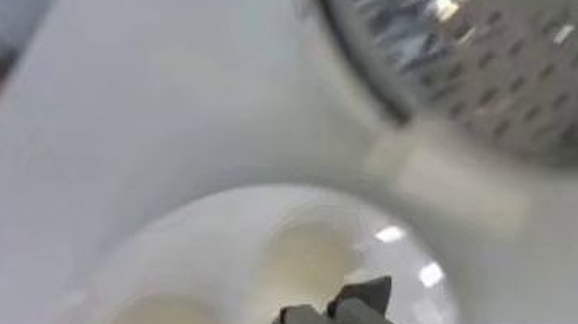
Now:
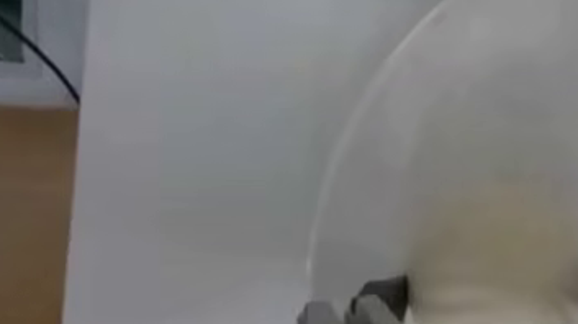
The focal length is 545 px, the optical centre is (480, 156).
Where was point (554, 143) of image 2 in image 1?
[233, 289]
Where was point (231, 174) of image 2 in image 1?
[22, 258]
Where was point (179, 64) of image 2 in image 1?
[14, 187]
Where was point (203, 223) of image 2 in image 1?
out of view
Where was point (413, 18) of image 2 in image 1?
[174, 198]
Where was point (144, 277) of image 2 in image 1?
out of view
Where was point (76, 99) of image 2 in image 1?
out of view
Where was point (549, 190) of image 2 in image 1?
[220, 314]
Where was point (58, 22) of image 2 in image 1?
out of view
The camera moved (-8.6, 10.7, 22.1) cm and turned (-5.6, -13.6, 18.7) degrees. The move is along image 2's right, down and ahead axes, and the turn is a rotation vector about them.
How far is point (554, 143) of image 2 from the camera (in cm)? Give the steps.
Same point in image 1: (233, 289)
Lens distortion: small
With the camera's turn undone = (233, 289) rotated by (5.6, 13.6, -18.7) degrees = (419, 273)
Disparity in x = 419 - 554 = -135 px
Pixels from centre = 419 - 480 = -61 px
Depth = (focal length * move right - pixels from centre * move ahead) / disparity = (545 * (-8.6) - (-61) * 22.1) / (-135) = (-4687 - (-1348.1)) / (-135) = -3338.9 / (-135) = 24.7 cm
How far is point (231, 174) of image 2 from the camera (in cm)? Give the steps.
Same point in image 1: (22, 258)
Lens distortion: too large to triangulate
Estimated depth ≈ 22.5 cm
